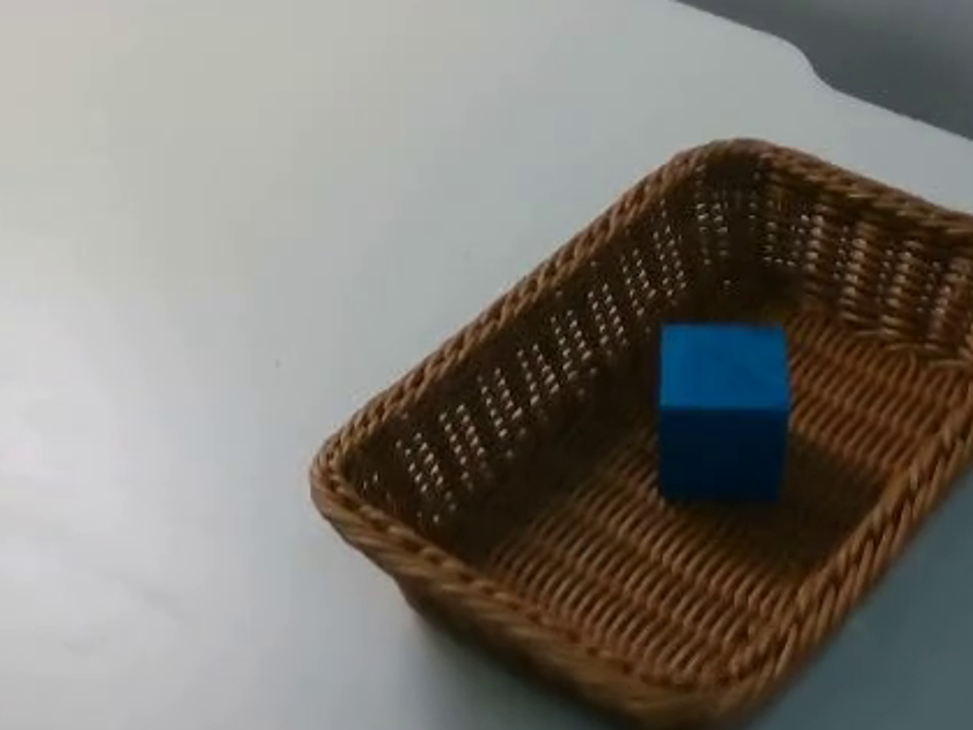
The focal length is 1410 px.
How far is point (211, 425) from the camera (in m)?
0.63
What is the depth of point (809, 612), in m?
0.46
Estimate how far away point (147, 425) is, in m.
0.63
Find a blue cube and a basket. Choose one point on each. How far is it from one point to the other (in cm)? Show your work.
Blue cube: pixel (726, 371), depth ≈ 54.2 cm
Basket: pixel (494, 480), depth ≈ 57.8 cm
Difference in the image plane ≈ 9.8 cm
Depth difference = 57.8 - 54.2 = 3.6 cm
Straight-line distance = √(difference in the image plane² + depth difference²) = √(9.8² + 3.6²) = 10.4 cm
